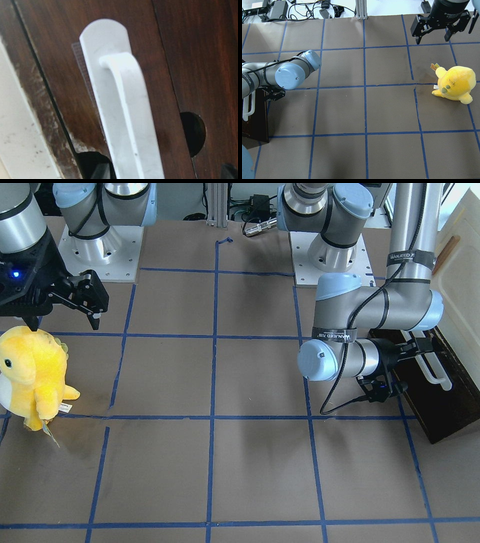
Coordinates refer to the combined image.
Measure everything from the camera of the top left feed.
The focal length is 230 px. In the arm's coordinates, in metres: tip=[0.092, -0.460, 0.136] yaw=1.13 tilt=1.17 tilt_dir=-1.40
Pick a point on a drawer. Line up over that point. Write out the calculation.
Drawer: pixel (217, 68)
Going straight down, the gripper lands at: (164, 168)
Error right in the picture ≈ -0.038 m, after correcting for the viewing angle (in raw pixels, the point is right of the landing spot)
Error up in the picture ≈ 0.038 m
Picture right, in the arm's axes = (cos(yaw), sin(yaw)) = (cos(1.13), sin(1.13)) = (0.427, 0.904)
Picture up, in the arm's axes = (-sin(yaw), cos(yaw)) = (-0.904, 0.427)
Move = error right × picture right + error up × picture up = -0.038 × (0.427, 0.904) + 0.038 × (-0.904, 0.427) = (-0.051, -0.018) m
Goal = tip + move = (0.092, -0.460) + (-0.051, -0.018) = (0.041, -0.478) m
Distance to move = √((-0.051)² + (-0.018)²) = 0.054 m
Already lined up (within 0.02 m)? 0.054 ≥ 0.02, so no
